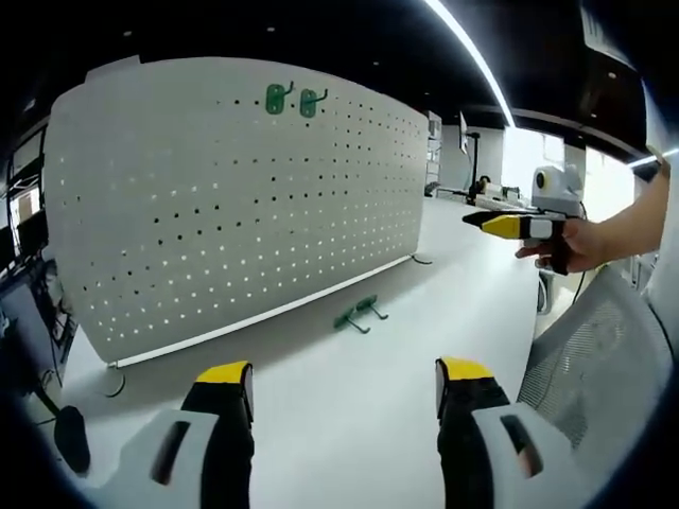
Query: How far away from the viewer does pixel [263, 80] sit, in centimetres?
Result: about 20.3 centimetres
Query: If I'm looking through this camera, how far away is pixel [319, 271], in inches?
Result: about 14.9 inches
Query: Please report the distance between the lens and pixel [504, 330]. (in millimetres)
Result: about 295 millimetres
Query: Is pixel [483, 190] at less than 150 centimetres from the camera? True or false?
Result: false
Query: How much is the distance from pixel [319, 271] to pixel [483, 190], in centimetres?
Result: about 433.1 centimetres
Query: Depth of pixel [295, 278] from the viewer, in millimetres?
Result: about 348 millimetres
